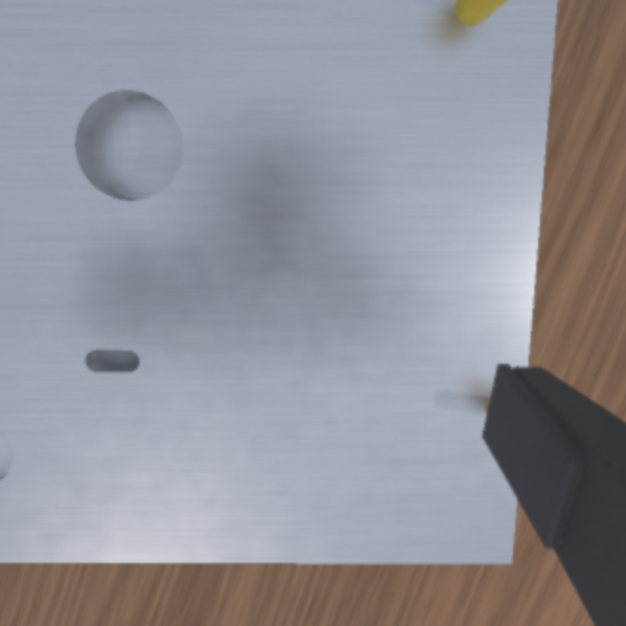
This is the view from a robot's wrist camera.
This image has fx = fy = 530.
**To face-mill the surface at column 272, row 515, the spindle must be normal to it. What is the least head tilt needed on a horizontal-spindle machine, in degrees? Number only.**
90

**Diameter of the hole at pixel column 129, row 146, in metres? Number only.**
0.03

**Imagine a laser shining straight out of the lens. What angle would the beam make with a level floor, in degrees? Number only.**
77

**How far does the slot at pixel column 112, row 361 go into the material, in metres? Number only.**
0.01

